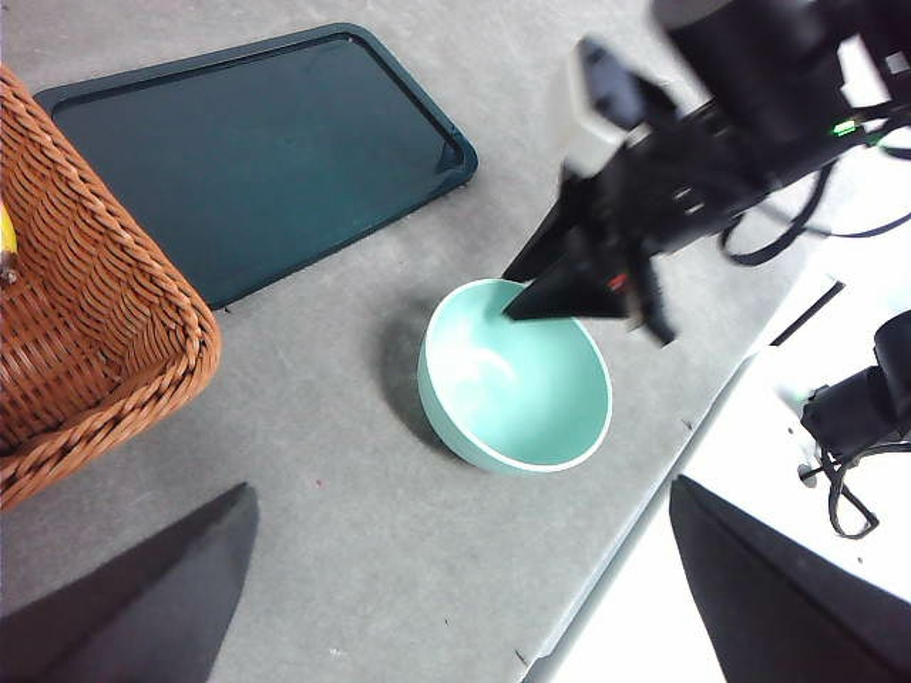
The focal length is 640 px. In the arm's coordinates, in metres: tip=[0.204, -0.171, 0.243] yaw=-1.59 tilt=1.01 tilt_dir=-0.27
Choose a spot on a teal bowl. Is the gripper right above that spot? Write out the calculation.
Teal bowl: pixel (514, 392)
Where the gripper would land: (288, 671)
Offset right in the image ≈ 0.119 m
Offset up in the image ≈ 0.167 m
Image right, in the arm's axes = (cos(yaw), sin(yaw)) = (cos(-1.59), sin(-1.59)) = (-0.019, -1.000)
Image up, in the arm's axes = (-sin(yaw), cos(yaw)) = (1.000, -0.019)
Move = offset right * image right + offset up * image up = 0.119 * (-0.019, -1.000) + 0.167 * (1.000, -0.019) = (0.165, -0.122) m
Goal = tip + move = (0.204, -0.171) + (0.165, -0.122) = (0.369, -0.293) m
Length of the move = sqrt(0.165^2 + (-0.122)^2) = 0.205 m
Lined up (within 0.02 m)? 0.205 >= 0.02, so no
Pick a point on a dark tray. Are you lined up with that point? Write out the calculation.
Dark tray: pixel (258, 157)
Where the gripper would land: (288, 671)
Offset right in the image ≈ -0.068 m
Offset up in the image ≈ 0.293 m
Image right, in the arm's axes = (cos(yaw), sin(yaw)) = (cos(-1.59), sin(-1.59)) = (-0.019, -1.000)
Image up, in the arm's axes = (-sin(yaw), cos(yaw)) = (1.000, -0.019)
Move = offset right * image right + offset up * image up = -0.068 * (-0.019, -1.000) + 0.293 * (1.000, -0.019) = (0.294, 0.062) m
Goal = tip + move = (0.204, -0.171) + (0.294, 0.062) = (0.498, -0.109) m
Length of the move = sqrt(0.294^2 + 0.062^2) = 0.300 m
Lined up (within 0.02 m)? 0.300 >= 0.02, so no
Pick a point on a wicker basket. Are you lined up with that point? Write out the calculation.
Wicker basket: pixel (111, 342)
Where the gripper would land: (288, 671)
Offset right in the image ≈ -0.108 m
Offset up in the image ≈ 0.131 m
Image right, in the arm's axes = (cos(yaw), sin(yaw)) = (cos(-1.59), sin(-1.59)) = (-0.019, -1.000)
Image up, in the arm's axes = (-sin(yaw), cos(yaw)) = (1.000, -0.019)
Move = offset right * image right + offset up * image up = -0.108 * (-0.019, -1.000) + 0.131 * (1.000, -0.019) = (0.133, 0.106) m
Goal = tip + move = (0.204, -0.171) + (0.133, 0.106) = (0.337, -0.065) m
Length of the move = sqrt(0.133^2 + 0.106^2) = 0.170 m
Lined up (within 0.02 m)? 0.170 >= 0.02, so no
